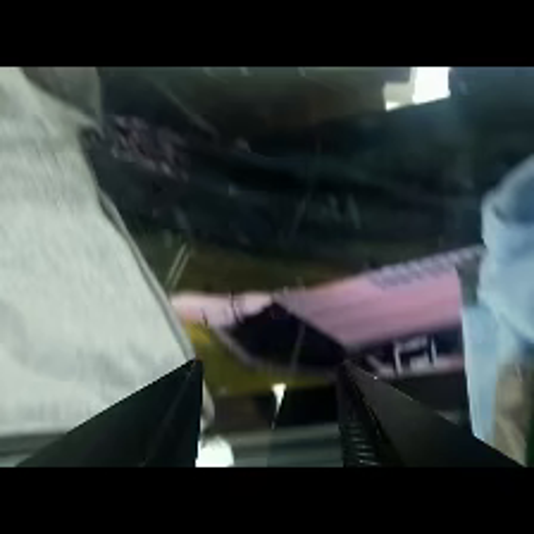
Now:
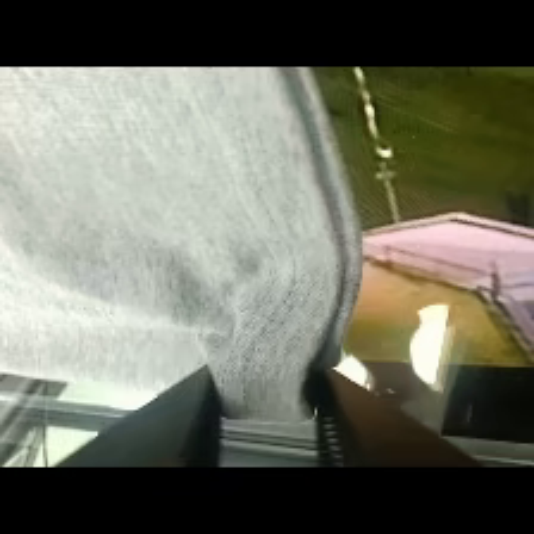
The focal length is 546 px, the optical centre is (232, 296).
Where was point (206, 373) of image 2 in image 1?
on the gripper
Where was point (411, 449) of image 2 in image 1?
on the gripper
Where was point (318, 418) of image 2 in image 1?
on the gripper
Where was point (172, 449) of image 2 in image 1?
on the gripper
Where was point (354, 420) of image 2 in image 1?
on the gripper
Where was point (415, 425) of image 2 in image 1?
on the gripper
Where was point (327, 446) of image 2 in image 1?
on the gripper
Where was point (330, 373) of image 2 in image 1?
on the gripper
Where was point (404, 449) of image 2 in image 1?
on the gripper
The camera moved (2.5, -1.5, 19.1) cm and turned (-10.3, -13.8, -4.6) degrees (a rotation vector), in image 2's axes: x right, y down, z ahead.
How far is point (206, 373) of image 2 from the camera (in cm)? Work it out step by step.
Match in image 1: it moves with the camera, so can't triangulate
Estimated depth ~ 15.0 cm
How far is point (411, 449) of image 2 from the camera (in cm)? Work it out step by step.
Match in image 1: it moves with the camera, so can't triangulate
Estimated depth ~ 10.5 cm
